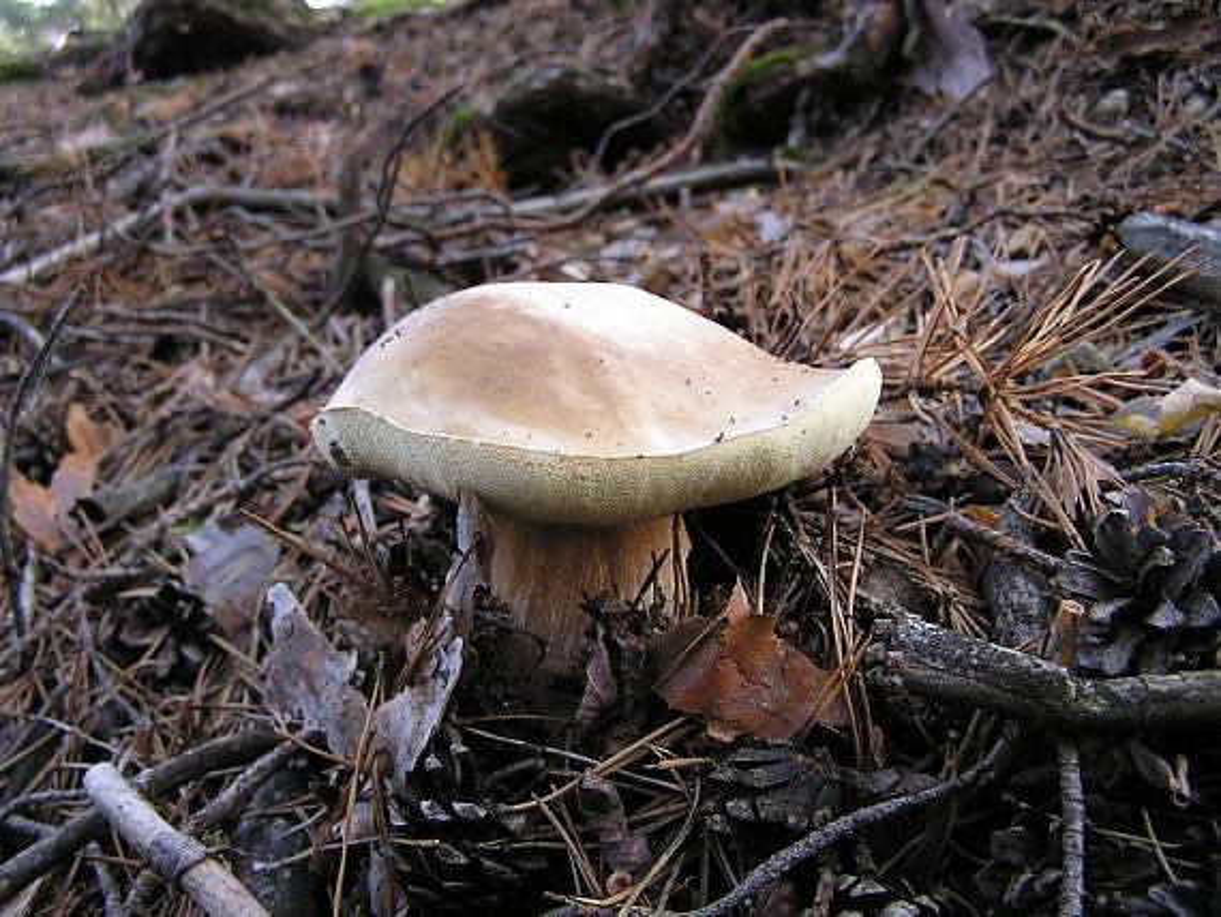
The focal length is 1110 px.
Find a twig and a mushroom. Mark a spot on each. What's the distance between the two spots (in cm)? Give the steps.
Twig: at (688, 138), depth: about 56.5 cm
Mushroom: at (583, 433), depth: about 21.4 cm
Gap in the image plane: about 16.4 cm
Depth gap = 56.5 - 21.4 = 35.1 cm
Total distance = sqrt(gap in the image plane^2 + depth gap^2) = sqrt(16.4^2 + 35.1^2) = 38.7 cm
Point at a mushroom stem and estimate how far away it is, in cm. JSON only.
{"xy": [577, 575], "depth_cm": 25.1}
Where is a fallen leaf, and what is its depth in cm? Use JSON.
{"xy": [742, 678], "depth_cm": 22.7}
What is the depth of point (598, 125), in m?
0.663
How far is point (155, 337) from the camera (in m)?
0.498
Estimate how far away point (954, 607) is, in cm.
25.1
